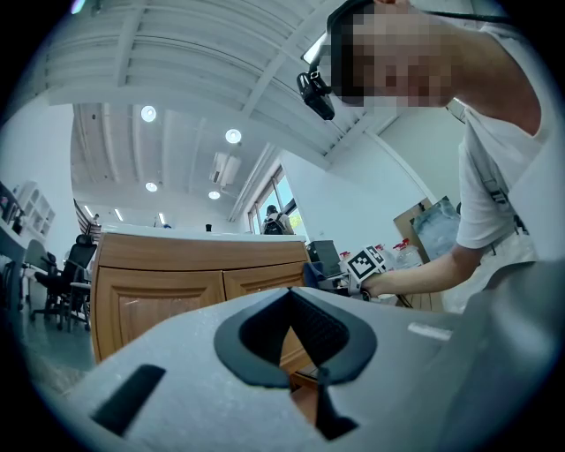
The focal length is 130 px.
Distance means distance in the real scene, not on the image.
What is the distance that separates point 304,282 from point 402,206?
214.8 cm

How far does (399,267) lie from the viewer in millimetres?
1111

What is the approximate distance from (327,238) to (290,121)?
232.8cm

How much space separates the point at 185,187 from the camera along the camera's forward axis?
5.760 meters

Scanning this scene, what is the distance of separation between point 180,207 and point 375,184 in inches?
307.75

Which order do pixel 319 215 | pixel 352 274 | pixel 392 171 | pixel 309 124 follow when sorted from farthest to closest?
pixel 319 215, pixel 309 124, pixel 392 171, pixel 352 274

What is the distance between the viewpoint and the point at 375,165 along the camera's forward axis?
6.452 feet

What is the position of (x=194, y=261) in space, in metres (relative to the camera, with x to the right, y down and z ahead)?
(-0.196, 0.081, 0.247)

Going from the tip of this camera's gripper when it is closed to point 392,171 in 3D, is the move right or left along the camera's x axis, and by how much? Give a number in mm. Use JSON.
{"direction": "right", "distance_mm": 1718}

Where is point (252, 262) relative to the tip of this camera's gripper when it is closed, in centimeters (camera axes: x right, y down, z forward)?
(-9.4, 4.6, 22.1)

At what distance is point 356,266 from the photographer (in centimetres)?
30.6

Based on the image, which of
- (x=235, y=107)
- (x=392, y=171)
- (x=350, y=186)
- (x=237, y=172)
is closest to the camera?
(x=235, y=107)

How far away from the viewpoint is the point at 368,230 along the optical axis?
2059 millimetres

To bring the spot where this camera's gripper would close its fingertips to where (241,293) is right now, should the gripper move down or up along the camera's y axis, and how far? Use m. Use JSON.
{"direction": "down", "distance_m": 0.103}

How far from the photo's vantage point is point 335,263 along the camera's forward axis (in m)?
1.950

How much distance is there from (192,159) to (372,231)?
266.91 inches

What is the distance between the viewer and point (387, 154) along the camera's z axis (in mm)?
1800

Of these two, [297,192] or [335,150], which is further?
[297,192]

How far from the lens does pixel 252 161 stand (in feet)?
17.187

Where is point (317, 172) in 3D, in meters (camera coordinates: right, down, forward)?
(0.749, -1.242, 3.034)

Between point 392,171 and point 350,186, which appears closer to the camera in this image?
point 392,171

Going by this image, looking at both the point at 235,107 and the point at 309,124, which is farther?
the point at 309,124

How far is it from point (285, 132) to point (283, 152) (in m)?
2.399

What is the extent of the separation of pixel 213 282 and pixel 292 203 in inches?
154.91

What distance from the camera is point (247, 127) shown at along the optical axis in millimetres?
1636

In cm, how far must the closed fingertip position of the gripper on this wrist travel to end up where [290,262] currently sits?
30.2

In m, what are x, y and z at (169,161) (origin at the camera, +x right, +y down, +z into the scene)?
(-5.020, -2.698, 4.365)
